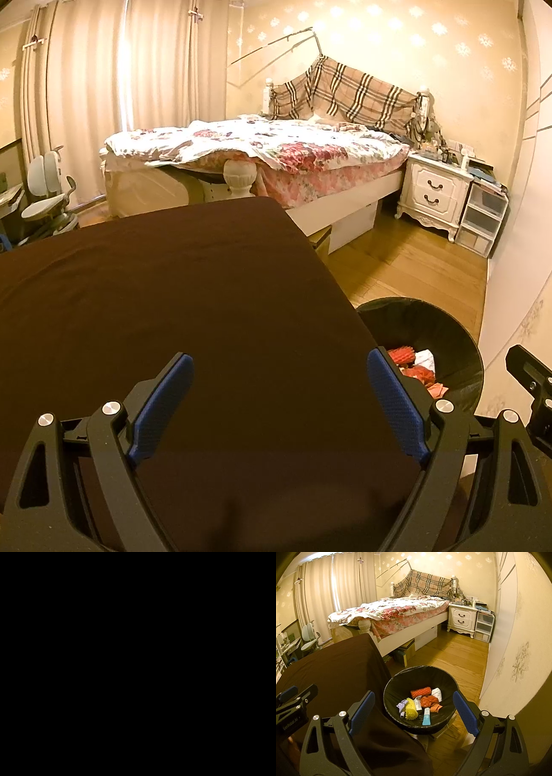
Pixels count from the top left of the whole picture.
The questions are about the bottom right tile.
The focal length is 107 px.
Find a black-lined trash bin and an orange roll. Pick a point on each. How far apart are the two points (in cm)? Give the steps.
Black-lined trash bin: pixel (396, 683), depth ≈ 42.4 cm
Orange roll: pixel (420, 691), depth ≈ 44.2 cm
Difference in the image plane ≈ 10.3 cm
Depth difference = 44.2 - 42.4 = 1.8 cm
Straight-line distance = sqrt(difference in the image plane^2 + depth difference^2) = sqrt(10.3^2 + 1.8^2) = 10.5 cm
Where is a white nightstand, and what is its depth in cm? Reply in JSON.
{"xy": [462, 619], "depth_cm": 162.2}
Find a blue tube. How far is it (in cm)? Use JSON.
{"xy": [426, 716], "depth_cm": 30.6}
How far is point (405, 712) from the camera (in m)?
0.331
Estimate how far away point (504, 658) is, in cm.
41.3
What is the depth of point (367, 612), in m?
0.658
